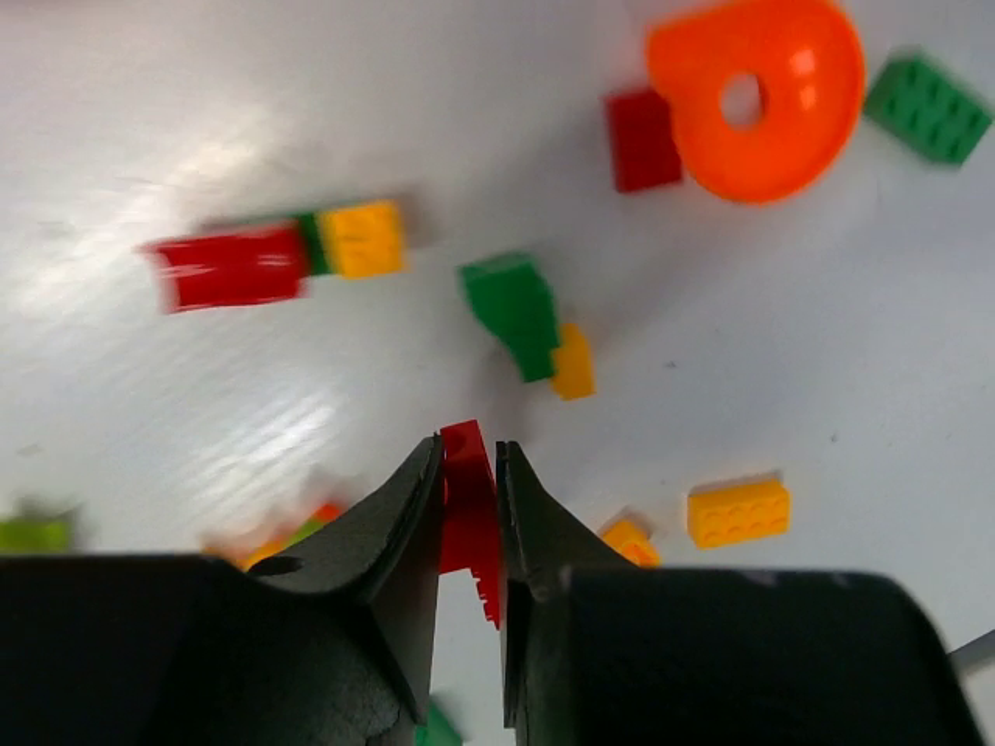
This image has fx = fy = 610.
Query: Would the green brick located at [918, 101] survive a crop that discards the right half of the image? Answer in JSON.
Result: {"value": "no"}
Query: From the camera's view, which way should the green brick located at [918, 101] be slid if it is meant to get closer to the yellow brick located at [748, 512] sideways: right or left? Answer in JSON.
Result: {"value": "left"}
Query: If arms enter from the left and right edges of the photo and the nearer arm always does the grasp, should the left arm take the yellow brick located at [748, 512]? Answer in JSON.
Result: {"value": "no"}
